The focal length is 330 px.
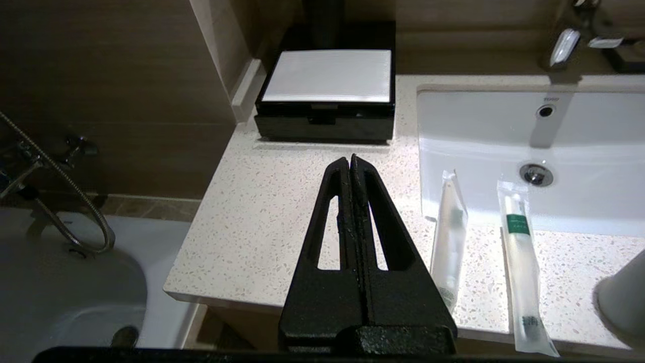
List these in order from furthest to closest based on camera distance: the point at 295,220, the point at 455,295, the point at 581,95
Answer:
the point at 581,95 → the point at 295,220 → the point at 455,295

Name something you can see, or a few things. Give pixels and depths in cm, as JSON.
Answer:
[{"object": "black box", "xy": [327, 96], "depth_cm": 49.8}]

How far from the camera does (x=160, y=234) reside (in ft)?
2.393

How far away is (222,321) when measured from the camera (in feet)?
2.046

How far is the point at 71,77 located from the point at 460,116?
2.303ft

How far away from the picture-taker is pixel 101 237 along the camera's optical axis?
0.752 meters

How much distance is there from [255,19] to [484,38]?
44.1 centimetres

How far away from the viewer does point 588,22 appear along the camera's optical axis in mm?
499

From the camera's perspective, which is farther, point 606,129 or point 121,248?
point 121,248

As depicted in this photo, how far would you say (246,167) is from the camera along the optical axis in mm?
515

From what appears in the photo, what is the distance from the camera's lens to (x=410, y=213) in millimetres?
434

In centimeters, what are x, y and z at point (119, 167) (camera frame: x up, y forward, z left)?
(4.1, 75.9, 47.2)

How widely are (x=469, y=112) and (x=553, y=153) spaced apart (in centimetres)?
19.2

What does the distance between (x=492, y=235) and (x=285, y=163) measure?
305mm

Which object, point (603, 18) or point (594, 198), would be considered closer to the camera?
point (603, 18)

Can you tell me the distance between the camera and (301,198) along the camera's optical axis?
0.468 m

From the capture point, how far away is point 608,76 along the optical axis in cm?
56.0

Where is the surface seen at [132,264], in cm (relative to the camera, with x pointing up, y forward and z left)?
(-17.6, 71.7, 41.8)
